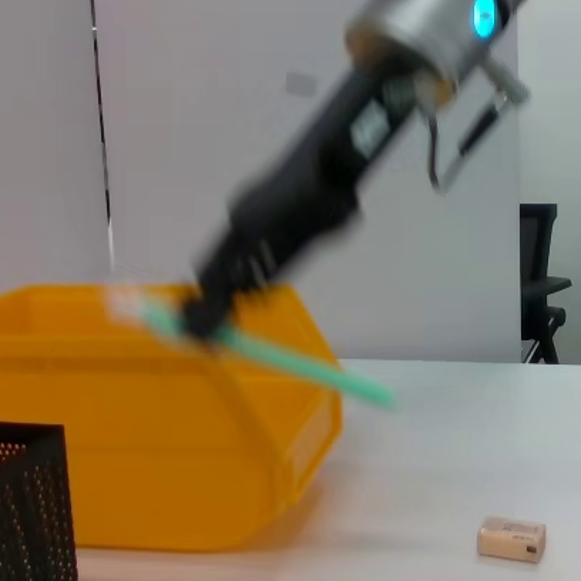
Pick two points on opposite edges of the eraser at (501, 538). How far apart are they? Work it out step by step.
Real size ≈ 3.4 cm
Opposite edges: (477, 535), (545, 544)
Apparent size = √((545 - 477)² + (544 - 535)²) = 69 px
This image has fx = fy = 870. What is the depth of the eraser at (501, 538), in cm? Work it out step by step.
Distance = focal length · real size / apparent size = 870 · 3.4 / 69 = 42.9 cm
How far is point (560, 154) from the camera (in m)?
2.583
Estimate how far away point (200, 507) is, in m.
0.454
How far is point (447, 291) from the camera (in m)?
0.836
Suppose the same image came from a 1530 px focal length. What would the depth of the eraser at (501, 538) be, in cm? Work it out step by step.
Distance = focal length · real size / apparent size = 1530 · 3.4 / 69 = 75.4 cm
